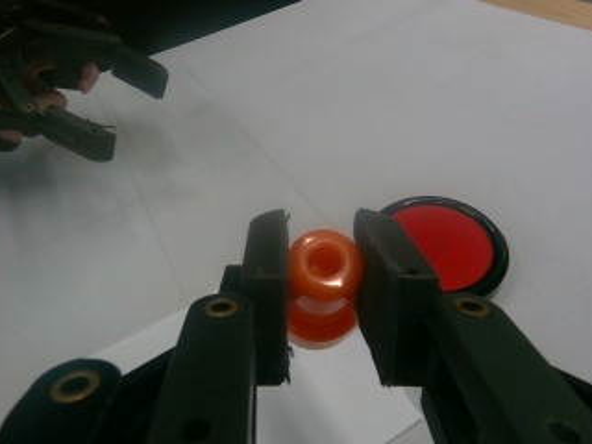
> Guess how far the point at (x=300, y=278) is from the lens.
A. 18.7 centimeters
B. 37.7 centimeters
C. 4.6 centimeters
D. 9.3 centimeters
D. 9.3 centimeters
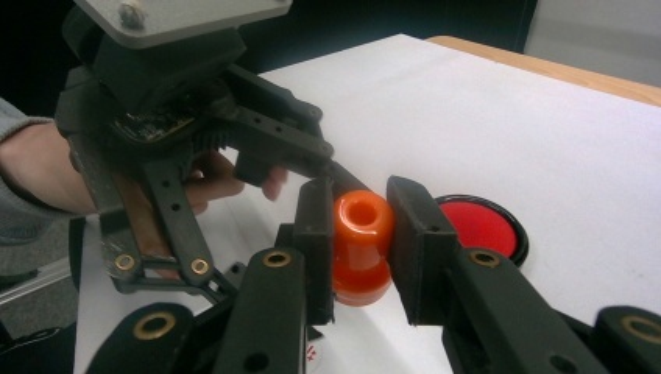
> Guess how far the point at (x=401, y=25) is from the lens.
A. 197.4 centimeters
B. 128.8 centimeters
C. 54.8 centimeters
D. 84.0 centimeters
D. 84.0 centimeters
